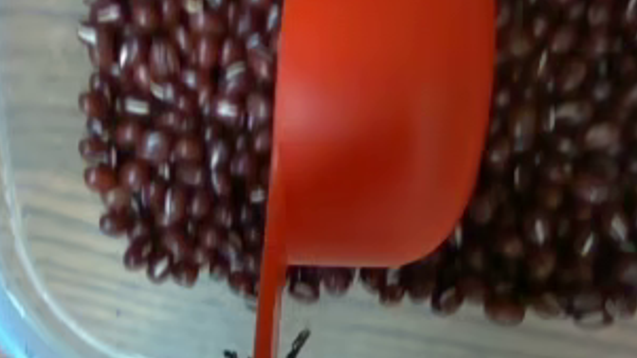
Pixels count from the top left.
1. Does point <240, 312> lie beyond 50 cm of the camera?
No
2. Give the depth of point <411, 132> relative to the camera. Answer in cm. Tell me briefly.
The range from the camera to point <411, 132> is 10.2 cm.
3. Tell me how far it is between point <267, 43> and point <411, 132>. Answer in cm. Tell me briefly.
Point <267, 43> and point <411, 132> sit about 5.0 cm from each other.
